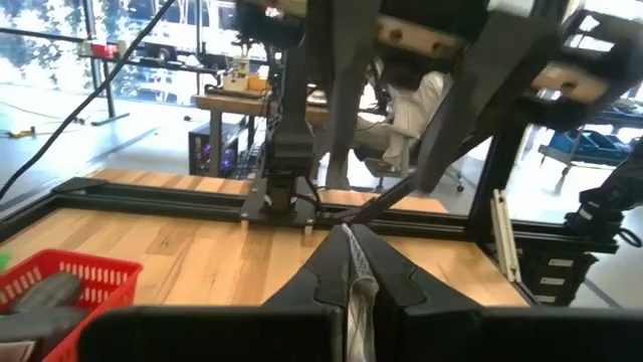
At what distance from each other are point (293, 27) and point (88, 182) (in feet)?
1.936

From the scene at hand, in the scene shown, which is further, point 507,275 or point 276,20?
point 507,275

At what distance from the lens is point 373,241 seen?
0.295ft

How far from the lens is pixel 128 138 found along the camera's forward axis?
347.1 centimetres

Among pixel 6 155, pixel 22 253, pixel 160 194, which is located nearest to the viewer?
pixel 22 253

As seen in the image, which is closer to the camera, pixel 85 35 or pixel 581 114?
pixel 581 114

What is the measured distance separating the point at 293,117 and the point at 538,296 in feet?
1.880

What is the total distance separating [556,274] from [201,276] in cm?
63.0

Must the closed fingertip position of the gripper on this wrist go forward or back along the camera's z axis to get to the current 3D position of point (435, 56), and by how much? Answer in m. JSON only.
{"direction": "forward", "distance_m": 0.044}

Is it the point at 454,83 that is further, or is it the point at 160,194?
the point at 160,194

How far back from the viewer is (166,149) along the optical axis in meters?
3.279

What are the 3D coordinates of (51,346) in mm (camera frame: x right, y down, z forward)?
(-220, 132, 261)

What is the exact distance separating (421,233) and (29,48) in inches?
201.59

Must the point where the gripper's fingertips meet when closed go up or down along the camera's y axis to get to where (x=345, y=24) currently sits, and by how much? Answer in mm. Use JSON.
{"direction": "up", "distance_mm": 83}

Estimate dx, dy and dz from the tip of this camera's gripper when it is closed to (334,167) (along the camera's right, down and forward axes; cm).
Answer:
(-0.6, -2.5, 1.3)

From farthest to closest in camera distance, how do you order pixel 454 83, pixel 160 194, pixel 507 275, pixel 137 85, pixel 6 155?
pixel 137 85, pixel 6 155, pixel 160 194, pixel 507 275, pixel 454 83

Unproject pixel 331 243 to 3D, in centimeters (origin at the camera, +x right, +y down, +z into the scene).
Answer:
(0.2, 1.6, 8.8)

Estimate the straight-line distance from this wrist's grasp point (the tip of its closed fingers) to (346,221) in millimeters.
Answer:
463

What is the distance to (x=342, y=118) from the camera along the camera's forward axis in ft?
0.396

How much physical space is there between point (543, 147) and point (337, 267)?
4528mm

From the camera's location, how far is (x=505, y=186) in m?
0.549

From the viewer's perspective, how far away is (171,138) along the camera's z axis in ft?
11.977

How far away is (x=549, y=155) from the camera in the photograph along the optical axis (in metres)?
3.723

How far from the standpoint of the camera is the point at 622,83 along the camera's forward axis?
0.135 metres

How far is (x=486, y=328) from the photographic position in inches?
1.37

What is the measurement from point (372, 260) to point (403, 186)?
48.7 cm

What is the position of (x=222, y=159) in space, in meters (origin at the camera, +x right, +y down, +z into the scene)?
(-0.638, -0.154, 2.051)
